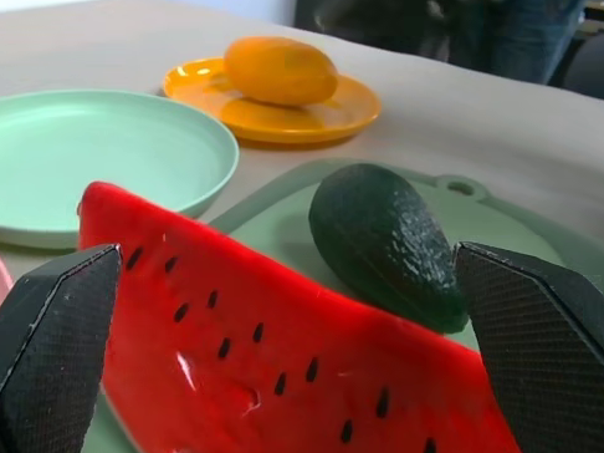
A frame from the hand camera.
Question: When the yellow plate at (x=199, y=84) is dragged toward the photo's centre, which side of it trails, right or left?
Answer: left

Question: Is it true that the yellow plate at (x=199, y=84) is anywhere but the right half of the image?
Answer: yes

